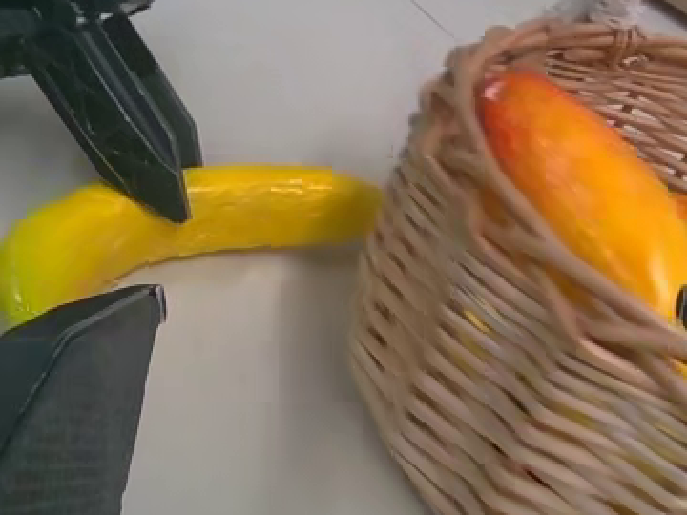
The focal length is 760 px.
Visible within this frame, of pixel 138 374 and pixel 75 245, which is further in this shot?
pixel 75 245

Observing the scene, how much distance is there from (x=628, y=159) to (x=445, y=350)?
0.087 metres

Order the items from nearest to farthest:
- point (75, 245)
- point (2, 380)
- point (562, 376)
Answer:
point (2, 380) → point (562, 376) → point (75, 245)

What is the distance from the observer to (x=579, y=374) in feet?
0.536

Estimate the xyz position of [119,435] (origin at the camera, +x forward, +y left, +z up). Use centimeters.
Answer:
(8.9, 2.6, -2.1)

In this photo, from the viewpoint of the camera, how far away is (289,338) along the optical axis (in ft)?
0.834

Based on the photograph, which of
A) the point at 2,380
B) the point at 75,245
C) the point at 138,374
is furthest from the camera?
the point at 75,245

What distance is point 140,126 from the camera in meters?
0.242

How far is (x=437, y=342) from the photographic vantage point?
0.643ft

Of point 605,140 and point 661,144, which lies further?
point 661,144

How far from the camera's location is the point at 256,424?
0.226m

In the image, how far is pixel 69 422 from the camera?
0.074 metres

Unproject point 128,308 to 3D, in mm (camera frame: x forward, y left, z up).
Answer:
(92, 26, -6)

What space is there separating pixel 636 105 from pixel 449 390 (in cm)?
18.7

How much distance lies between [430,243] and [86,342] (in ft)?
0.423

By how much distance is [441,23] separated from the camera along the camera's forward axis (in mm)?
539

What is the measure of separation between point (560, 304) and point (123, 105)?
0.498 feet

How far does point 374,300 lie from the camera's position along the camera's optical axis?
22.1 centimetres

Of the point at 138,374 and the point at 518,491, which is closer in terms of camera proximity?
the point at 138,374

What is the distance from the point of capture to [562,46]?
292mm

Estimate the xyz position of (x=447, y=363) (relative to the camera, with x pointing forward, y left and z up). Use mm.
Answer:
(194, -27, -27)

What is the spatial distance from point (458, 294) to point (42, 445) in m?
0.132
